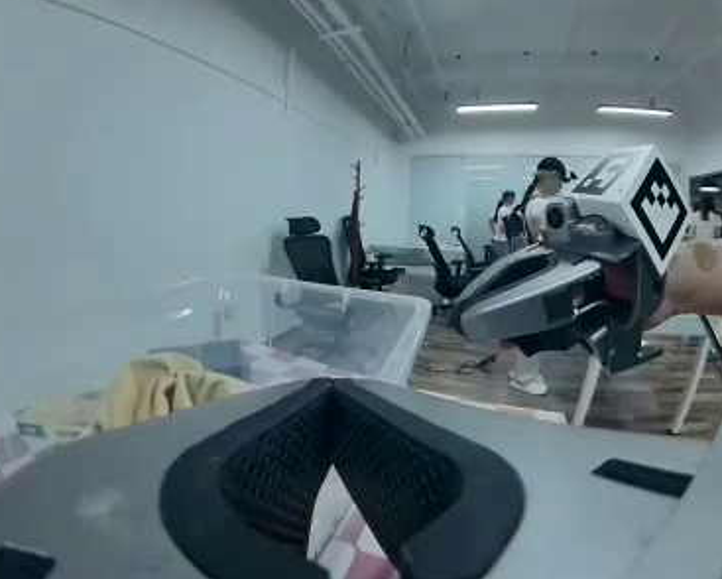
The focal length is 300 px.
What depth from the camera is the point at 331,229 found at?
3279 millimetres

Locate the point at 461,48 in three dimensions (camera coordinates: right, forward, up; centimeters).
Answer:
(157.5, 339.9, 341.0)

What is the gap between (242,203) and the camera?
1945 mm

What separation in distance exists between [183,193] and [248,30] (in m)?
1.398

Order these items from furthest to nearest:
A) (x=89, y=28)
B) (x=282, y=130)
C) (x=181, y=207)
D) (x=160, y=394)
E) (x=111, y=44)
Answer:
(x=282, y=130) → (x=181, y=207) → (x=111, y=44) → (x=89, y=28) → (x=160, y=394)

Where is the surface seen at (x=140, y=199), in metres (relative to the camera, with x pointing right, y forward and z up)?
(-1.124, 1.228, 0.426)

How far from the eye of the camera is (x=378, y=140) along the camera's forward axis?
4339mm

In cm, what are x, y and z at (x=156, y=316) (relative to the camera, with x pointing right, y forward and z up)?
(-35.7, 45.9, -5.9)

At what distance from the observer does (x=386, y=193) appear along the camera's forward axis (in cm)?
490.5

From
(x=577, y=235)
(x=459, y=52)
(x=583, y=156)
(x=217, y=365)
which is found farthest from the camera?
(x=583, y=156)

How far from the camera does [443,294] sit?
3.259 metres

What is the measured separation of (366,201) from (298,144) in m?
1.799

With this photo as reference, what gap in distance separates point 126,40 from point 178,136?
599 mm

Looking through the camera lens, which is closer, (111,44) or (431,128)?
(111,44)

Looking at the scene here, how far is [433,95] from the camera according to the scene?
15.544 ft

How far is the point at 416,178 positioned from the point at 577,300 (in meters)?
5.649

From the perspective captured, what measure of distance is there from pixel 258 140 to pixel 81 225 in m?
1.407

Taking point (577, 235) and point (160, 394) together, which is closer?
point (577, 235)

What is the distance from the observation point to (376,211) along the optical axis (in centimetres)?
455.2

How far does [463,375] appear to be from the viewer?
2.307 meters

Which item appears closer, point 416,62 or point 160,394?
point 160,394

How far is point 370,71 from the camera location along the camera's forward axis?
2.696 m

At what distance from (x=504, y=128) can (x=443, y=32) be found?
212.2 centimetres
